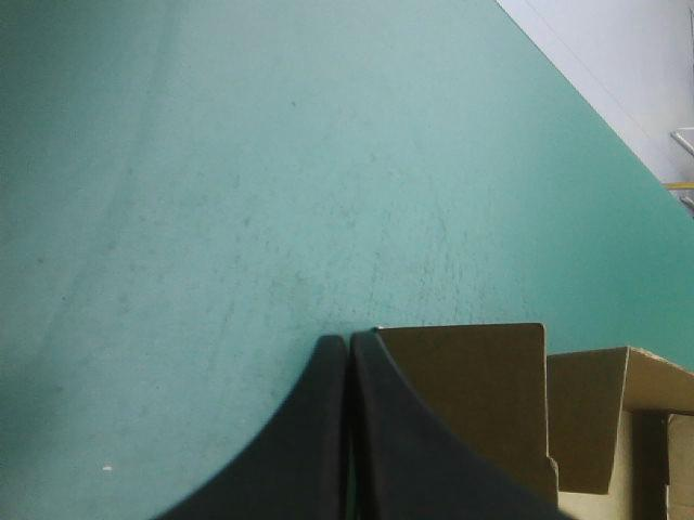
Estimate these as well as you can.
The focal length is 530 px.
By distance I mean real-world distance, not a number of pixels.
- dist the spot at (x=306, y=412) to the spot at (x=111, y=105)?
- approximately 22.0 centimetres
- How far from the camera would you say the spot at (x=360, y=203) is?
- approximately 34.8 centimetres
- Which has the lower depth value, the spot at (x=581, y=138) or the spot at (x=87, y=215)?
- the spot at (x=87, y=215)
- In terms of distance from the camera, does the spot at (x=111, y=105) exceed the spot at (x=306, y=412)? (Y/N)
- Y
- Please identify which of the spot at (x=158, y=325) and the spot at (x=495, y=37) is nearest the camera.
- the spot at (x=158, y=325)
